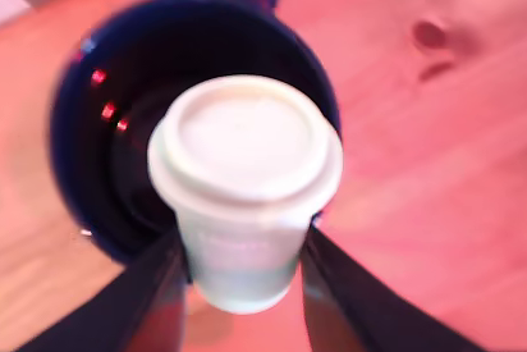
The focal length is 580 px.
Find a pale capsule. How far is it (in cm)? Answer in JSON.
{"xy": [244, 187], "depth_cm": 9.2}
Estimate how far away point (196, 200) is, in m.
0.094
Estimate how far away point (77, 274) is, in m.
0.230
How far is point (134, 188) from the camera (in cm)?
22.4
